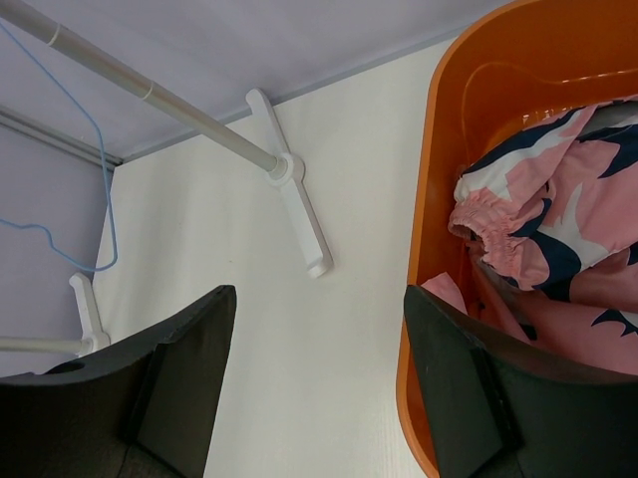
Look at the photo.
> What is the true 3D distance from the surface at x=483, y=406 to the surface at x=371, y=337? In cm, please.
About 40.9 cm
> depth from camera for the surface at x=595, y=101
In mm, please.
About 388 mm
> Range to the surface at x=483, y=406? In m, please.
About 0.078 m
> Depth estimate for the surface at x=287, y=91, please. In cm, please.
About 68.5 cm
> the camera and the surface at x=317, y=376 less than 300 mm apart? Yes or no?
No
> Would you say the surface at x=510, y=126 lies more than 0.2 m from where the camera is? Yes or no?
Yes
